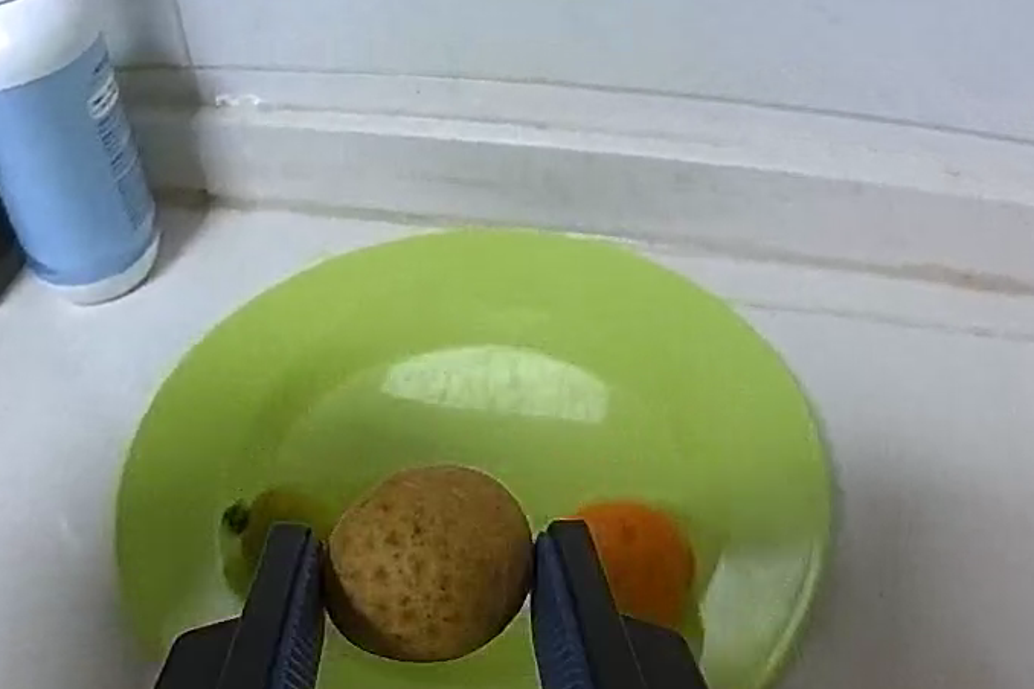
Between the small orange at (645, 557) and the green plate at (578, 372), the one more in the foreground is the small orange.
The estimated depth of the small brown speckled fruit at (433, 551) from the camera is 11 cm.
